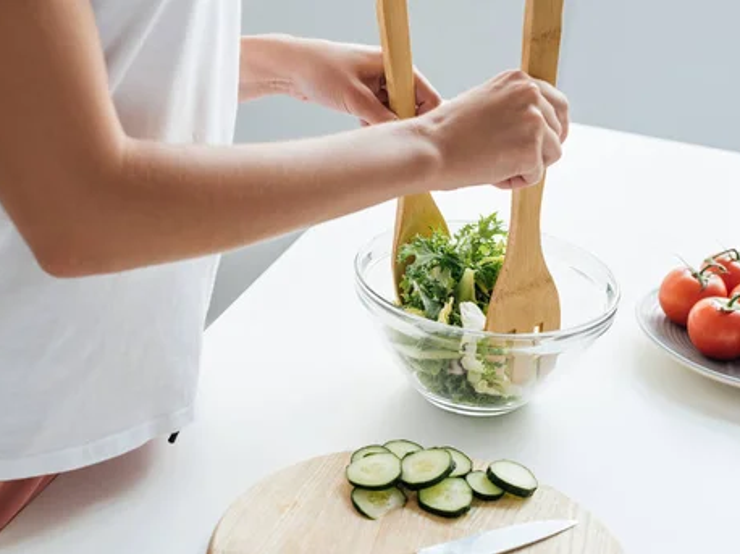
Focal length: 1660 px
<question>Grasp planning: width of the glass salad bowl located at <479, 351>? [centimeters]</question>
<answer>19.6 cm.</answer>
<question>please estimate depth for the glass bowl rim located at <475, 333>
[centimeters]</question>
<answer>138.5 cm.</answer>
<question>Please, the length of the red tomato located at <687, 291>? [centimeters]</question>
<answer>6.2 cm.</answer>
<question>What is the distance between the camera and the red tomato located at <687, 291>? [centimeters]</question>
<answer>160.0 cm.</answer>
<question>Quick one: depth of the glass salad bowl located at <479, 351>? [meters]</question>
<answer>1.395 m.</answer>
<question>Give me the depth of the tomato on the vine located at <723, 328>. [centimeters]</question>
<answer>153.6 cm.</answer>
